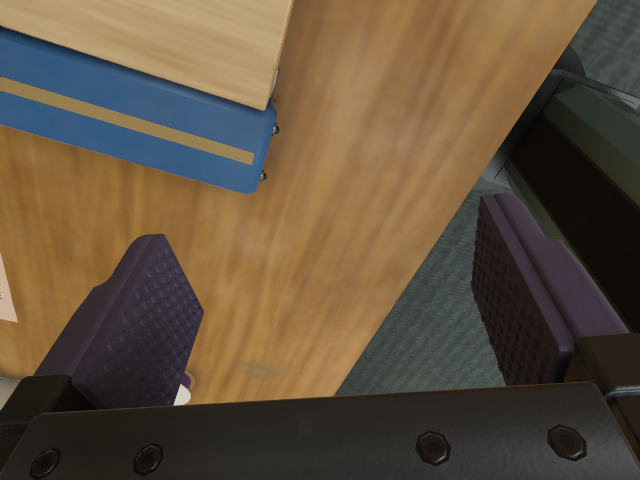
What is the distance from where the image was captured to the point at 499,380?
222.9 centimetres

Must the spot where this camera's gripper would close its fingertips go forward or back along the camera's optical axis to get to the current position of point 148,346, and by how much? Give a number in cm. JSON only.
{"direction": "back", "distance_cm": 2.2}

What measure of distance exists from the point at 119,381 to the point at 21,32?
324 mm

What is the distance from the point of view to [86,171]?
42.2cm

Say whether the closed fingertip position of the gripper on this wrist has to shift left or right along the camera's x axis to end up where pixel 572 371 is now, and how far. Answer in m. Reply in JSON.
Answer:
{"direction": "right", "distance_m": 0.046}

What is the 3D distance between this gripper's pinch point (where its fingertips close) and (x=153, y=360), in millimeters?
58

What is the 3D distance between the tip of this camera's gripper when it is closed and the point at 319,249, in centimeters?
34.8

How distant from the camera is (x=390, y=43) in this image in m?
0.334

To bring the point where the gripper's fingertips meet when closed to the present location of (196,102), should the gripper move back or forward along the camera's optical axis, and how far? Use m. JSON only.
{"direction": "forward", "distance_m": 0.194}

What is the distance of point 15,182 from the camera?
433mm

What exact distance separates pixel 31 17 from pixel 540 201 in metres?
0.963

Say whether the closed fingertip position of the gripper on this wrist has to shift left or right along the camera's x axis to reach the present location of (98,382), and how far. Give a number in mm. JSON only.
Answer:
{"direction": "left", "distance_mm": 51}

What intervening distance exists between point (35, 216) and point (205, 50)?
0.313 metres

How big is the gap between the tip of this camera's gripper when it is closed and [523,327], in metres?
0.062

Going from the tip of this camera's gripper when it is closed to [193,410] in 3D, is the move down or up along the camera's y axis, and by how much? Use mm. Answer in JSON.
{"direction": "down", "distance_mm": 22}

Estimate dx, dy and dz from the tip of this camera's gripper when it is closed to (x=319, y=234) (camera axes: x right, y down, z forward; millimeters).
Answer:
(-2, -13, 333)

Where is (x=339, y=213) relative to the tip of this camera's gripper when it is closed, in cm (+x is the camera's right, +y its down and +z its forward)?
(2.0, -3.6, 31.4)

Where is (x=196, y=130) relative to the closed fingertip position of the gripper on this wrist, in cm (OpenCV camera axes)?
(-10.6, -10.0, 20.9)

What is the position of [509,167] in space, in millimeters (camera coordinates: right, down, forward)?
(512, -196, 1084)

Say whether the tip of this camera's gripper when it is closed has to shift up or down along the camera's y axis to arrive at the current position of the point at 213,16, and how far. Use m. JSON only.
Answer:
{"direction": "up", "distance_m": 0.166}
